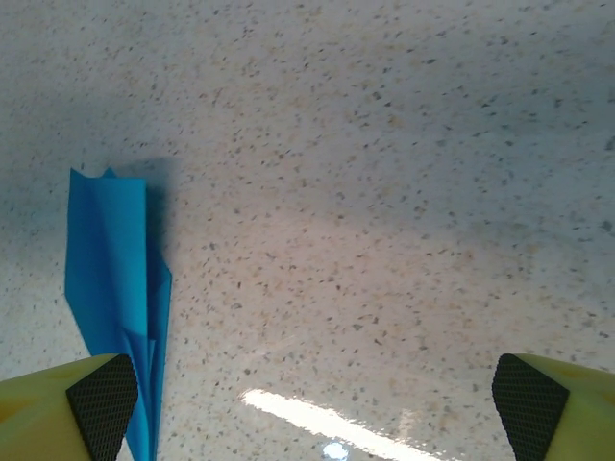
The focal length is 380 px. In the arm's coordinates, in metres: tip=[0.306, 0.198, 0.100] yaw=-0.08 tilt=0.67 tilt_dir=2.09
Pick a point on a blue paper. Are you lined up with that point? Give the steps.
Blue paper: pixel (118, 276)
Going straight down, the gripper lands at: (395, 321)
Error right in the image ~ -0.159 m
Error up in the image ~ 0.022 m
Image right, in the arm's axes = (cos(yaw), sin(yaw)) = (cos(-0.08), sin(-0.08)) = (0.997, -0.080)
Image up, in the arm's axes = (-sin(yaw), cos(yaw)) = (0.080, 0.997)
Move = error right * image right + error up * image up = -0.159 * (0.997, -0.080) + 0.022 * (0.080, 0.997) = (-0.157, 0.035) m
Goal = tip + move = (0.306, 0.198) + (-0.157, 0.035) = (0.149, 0.233) m
Length of the move = sqrt((-0.157)**2 + 0.035**2) = 0.161 m
Lined up (within 0.02 m)? 0.161 >= 0.02, so no
